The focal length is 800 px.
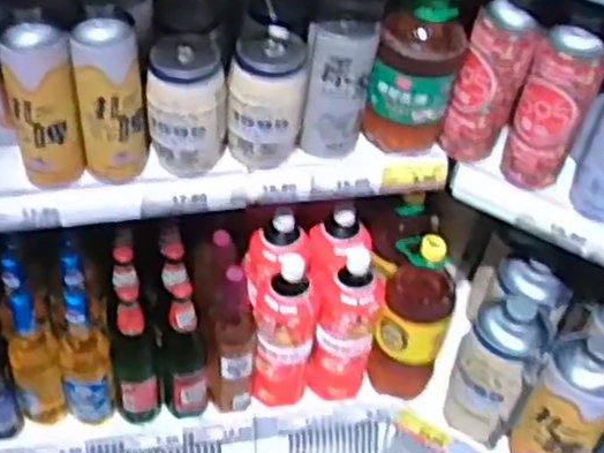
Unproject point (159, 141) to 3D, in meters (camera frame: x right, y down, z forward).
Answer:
(-0.186, -0.111, 1.020)

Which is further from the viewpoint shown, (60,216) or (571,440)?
(571,440)

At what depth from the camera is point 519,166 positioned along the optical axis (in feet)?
3.733

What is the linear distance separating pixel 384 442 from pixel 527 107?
2.211 feet

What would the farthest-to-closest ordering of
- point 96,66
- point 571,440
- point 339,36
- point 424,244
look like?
1. point 571,440
2. point 424,244
3. point 339,36
4. point 96,66

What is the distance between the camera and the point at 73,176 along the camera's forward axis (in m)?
1.049

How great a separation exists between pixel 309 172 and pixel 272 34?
0.665 feet

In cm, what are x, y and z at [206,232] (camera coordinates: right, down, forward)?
(-15.1, 0.9, 124.7)

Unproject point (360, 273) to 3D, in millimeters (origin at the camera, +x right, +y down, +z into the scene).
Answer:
(82, 69, 1191)

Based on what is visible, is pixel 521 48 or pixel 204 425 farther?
pixel 204 425

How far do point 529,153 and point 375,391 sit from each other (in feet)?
1.720

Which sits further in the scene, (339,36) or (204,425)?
(204,425)

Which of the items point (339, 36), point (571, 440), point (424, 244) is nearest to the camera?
point (339, 36)

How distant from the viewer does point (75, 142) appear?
991mm

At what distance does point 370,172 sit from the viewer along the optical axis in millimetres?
1124

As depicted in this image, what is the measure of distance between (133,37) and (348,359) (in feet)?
2.120

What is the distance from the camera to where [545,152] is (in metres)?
1.107

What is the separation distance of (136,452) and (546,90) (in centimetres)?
82.8

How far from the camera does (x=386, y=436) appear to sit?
1427mm

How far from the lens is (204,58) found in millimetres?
980

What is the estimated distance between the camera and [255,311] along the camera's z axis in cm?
125.2

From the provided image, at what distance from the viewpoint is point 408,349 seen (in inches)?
50.34

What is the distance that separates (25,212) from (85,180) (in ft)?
0.299
